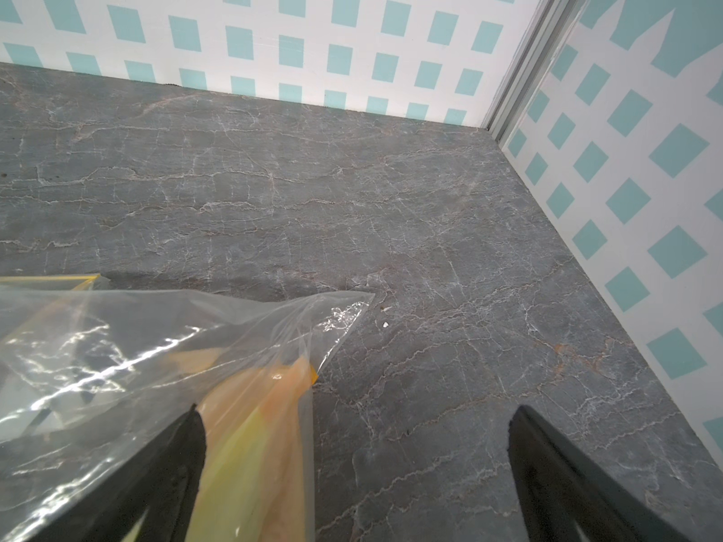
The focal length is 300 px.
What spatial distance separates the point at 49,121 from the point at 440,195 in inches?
14.75

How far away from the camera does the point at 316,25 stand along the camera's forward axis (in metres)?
0.361

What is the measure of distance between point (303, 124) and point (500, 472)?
34.5 cm

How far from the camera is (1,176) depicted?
0.217m

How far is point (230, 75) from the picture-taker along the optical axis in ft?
1.265

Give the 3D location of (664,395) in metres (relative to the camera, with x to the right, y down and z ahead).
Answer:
(0.212, 0.081, 0.222)

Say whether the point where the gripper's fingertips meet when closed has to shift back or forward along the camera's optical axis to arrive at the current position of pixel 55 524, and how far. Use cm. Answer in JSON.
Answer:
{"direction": "back", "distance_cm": 3.8}

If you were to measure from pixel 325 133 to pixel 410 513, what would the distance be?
327 millimetres

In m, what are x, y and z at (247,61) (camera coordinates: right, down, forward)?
(-0.146, -0.251, 0.377)

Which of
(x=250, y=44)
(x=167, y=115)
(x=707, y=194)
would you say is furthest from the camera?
(x=250, y=44)

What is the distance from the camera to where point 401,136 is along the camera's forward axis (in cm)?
37.3

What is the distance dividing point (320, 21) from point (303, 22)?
0.020 meters

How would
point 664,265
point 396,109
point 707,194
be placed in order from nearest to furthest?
1. point 707,194
2. point 664,265
3. point 396,109

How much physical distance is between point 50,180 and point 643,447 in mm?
447

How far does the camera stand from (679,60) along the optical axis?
25.1cm

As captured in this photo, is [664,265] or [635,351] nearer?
[635,351]

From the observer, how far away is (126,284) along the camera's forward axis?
0.187m

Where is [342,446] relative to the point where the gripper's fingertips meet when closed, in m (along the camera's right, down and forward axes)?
(-0.008, 0.037, 0.064)

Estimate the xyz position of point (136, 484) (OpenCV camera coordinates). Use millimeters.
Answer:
(-51, 45, 68)

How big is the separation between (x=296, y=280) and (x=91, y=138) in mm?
233

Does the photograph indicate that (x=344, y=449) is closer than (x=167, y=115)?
Yes

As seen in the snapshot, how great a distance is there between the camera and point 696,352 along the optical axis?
24.1 centimetres

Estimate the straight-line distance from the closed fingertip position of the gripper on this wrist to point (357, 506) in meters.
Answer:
0.075

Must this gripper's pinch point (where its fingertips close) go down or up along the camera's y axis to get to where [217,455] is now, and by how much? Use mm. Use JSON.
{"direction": "down", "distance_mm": 29}

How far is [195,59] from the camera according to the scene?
0.367m

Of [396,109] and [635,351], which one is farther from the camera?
[396,109]

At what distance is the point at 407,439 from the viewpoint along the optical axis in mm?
169
